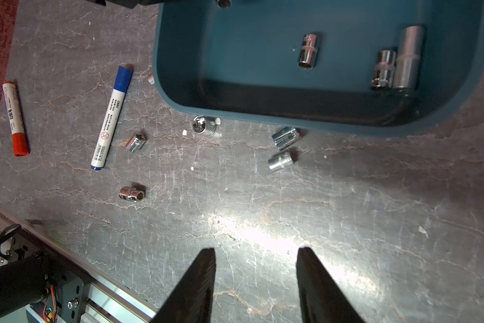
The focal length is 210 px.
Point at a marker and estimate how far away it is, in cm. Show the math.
Position in the image: (123, 76)
Edges: (95, 170), (126, 68)
Size in pixels = √((126 - 95)² + (170 - 68)²) = 107 px
Physical size ≈ 14.3 cm
Depth = focal length × physical size / size in pixels = 210 × 14.3 / 107 = 28.1 cm
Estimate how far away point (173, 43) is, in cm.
21.2
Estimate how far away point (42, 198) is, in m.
0.359
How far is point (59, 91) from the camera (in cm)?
35.8
